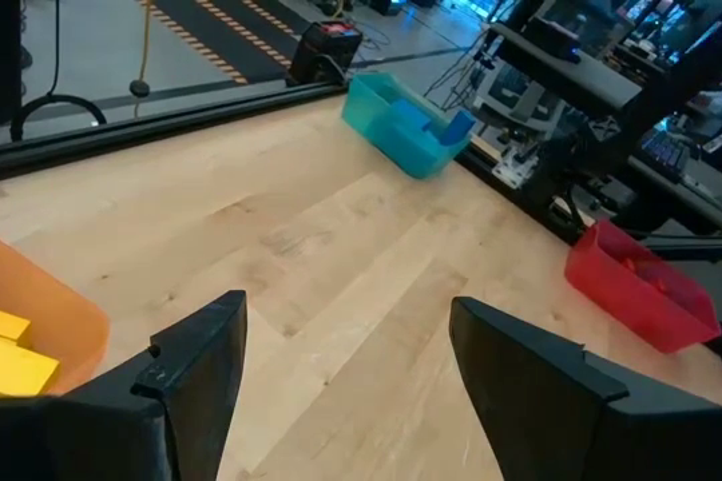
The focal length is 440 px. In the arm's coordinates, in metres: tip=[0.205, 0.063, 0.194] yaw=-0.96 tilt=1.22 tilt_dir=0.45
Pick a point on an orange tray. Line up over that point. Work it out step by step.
Orange tray: pixel (18, 289)
Where the gripper would land: below the image
Offset right in the image ≈ -0.131 m
Offset up in the image ≈ 0.108 m
Image right, in the arm's axes = (cos(yaw), sin(yaw)) = (cos(-0.96), sin(-0.96)) = (0.574, -0.819)
Image up, in the arm's axes = (-sin(yaw), cos(yaw)) = (0.819, 0.574)
Move = offset right × image right + offset up × image up = -0.131 × (0.574, -0.819) + 0.108 × (0.819, 0.574) = (0.013, 0.169) m
New position = tip + move = (0.205, 0.063) + (0.013, 0.169) = (0.218, 0.232) m
Distance to move = √(0.013² + 0.169²) = 0.169 m
Lined up already (within 0.02 m)? 0.169 ≥ 0.02, so no
